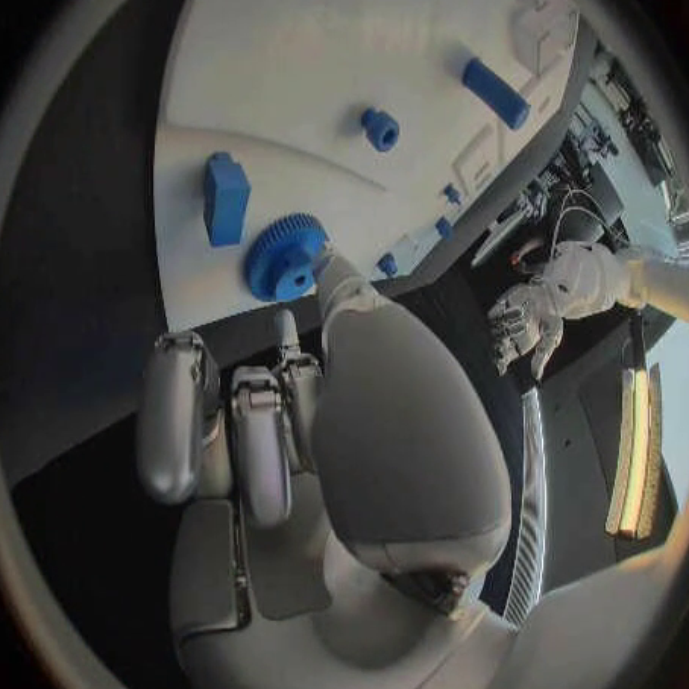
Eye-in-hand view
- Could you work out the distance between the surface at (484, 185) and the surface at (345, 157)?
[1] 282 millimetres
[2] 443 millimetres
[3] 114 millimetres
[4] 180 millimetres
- 1
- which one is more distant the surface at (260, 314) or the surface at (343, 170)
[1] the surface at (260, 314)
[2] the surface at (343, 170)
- 1
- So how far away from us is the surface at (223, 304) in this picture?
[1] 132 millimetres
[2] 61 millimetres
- 1
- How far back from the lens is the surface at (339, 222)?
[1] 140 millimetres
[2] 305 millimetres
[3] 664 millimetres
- 1
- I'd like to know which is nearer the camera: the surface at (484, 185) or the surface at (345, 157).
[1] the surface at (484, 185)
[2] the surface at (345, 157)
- 2
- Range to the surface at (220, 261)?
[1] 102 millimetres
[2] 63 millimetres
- 1
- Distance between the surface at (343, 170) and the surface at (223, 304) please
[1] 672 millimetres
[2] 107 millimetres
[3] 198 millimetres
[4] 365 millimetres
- 2
